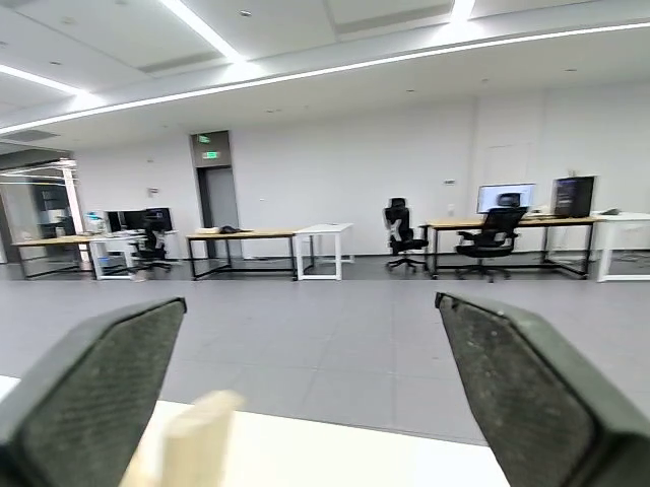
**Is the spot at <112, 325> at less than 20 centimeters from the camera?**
yes

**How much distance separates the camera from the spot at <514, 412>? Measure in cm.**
That's 6.5 centimeters.

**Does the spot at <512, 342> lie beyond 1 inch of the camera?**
yes

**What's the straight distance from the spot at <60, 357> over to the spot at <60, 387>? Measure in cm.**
Around 0.8 centimeters.

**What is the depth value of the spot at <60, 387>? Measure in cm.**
About 5.4 centimeters.

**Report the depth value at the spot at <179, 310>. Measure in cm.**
That's 9.7 centimeters.

